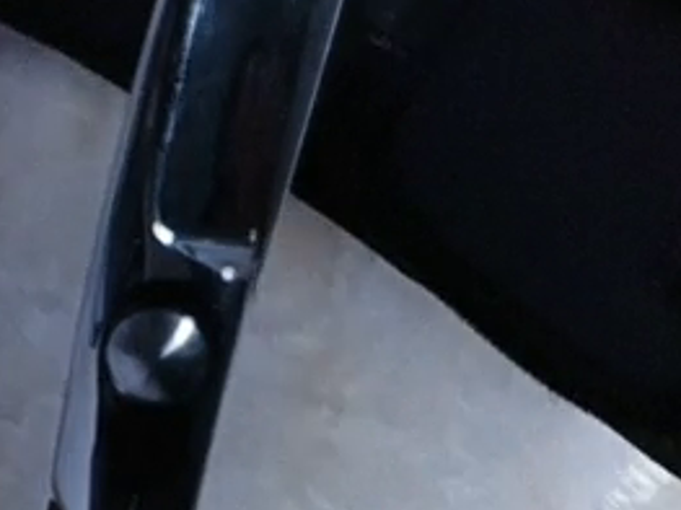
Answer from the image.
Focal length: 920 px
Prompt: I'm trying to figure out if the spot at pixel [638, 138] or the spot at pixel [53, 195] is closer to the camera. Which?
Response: the spot at pixel [638, 138]

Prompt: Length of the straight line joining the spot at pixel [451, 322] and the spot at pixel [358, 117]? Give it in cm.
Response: 4.6 cm

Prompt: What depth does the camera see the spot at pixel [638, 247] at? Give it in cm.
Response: 15.5 cm

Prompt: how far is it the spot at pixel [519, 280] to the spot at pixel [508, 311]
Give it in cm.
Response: 0.6 cm

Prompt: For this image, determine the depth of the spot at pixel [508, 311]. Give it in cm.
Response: 16.1 cm

